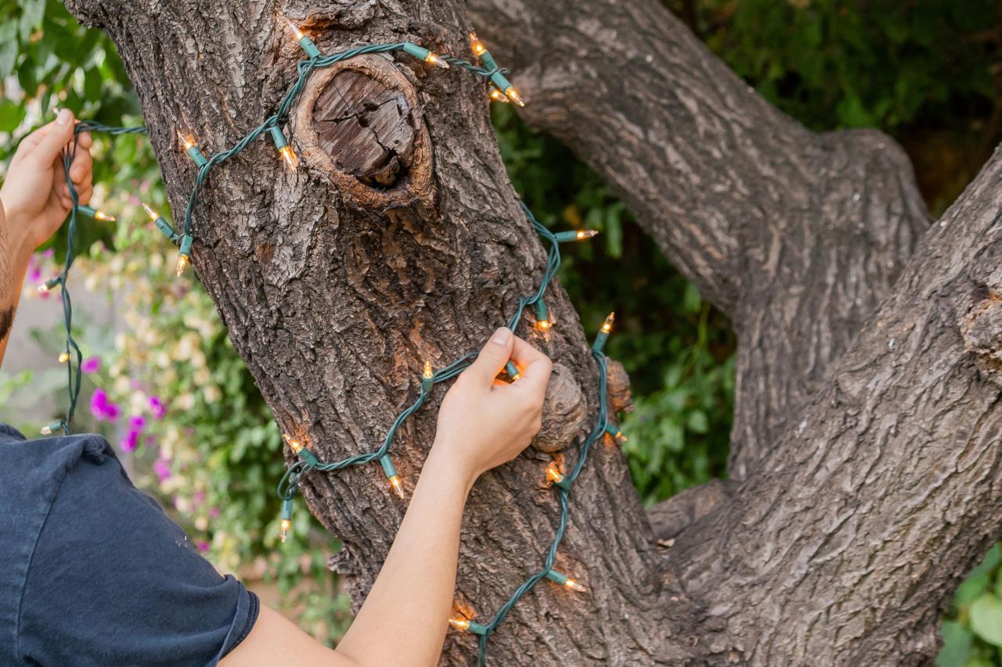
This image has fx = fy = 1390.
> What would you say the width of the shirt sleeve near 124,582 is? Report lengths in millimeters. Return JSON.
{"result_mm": 173}
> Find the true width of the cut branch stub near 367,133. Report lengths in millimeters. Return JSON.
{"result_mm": 107}
